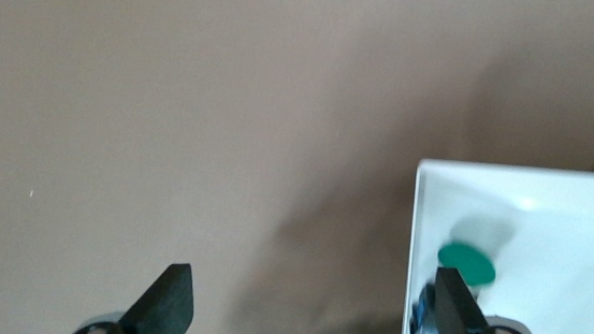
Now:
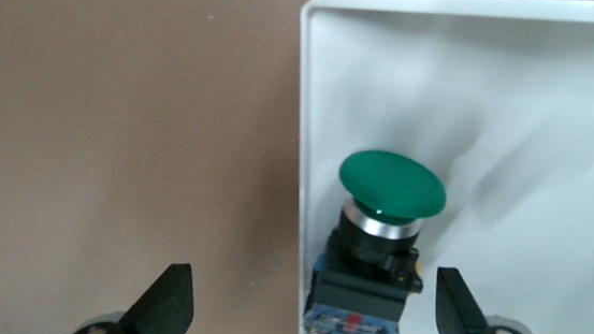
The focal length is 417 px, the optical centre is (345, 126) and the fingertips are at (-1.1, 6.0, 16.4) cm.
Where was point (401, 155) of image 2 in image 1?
[471, 246]
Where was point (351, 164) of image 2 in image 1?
[444, 252]
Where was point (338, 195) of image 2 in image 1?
[435, 263]
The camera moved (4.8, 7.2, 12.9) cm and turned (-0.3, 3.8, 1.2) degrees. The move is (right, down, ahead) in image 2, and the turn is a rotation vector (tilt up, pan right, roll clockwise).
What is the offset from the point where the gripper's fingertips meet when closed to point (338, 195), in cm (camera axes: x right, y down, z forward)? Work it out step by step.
Same point in image 1: (435, 263)
Lens distortion: small
Without the rotation = (435, 263) rotated by (0.3, -3.8, -1.2) degrees = (409, 257)
Shift in x = 409 − 338 = 71 px
Pixels from centre = 409 − 345 = 64 px
Depth = (focal length × move right − pixels from centre × move ahead) ÷ shift = (417 × 4.8 − 64 × 12.9) ÷ 71 = (2001.6 − 825.6) ÷ 71 = 1176 ÷ 71 = 16.6 cm
Right of the camera = (x − centre x) × depth ÷ focal length = (338 − 345) × 16.6 ÷ 417 = -0.3 cm
Down from the camera = (y − centre y) × depth ÷ focal length = (195 − 126) × 16.6 ÷ 417 = 2.7 cm
Offset = (right, down, depth) − fingertips = (-0.3, 2.7, 16.6) − (-1.1, 6.0, 16.4) = (0.8, -3.3, 0.2) cm
If I closed now, would that point be between the fingertips? no
